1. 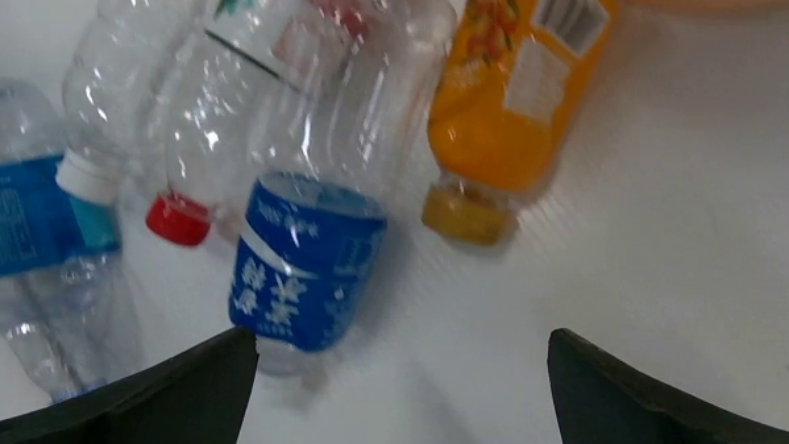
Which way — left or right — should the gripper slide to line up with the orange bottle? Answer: Right
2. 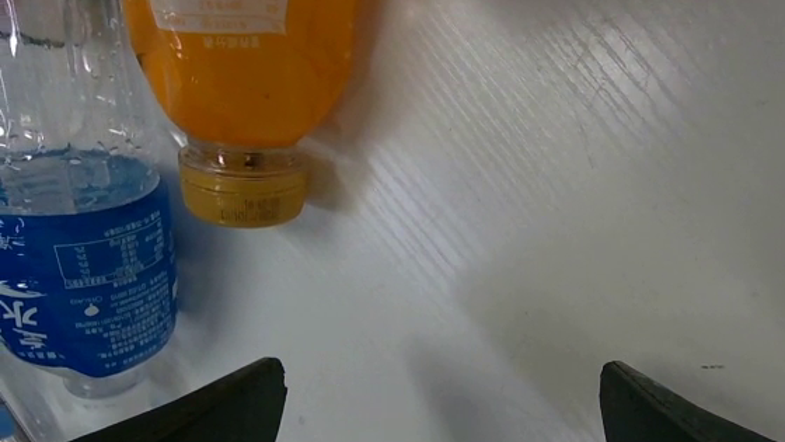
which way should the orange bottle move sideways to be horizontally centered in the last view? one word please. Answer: Right
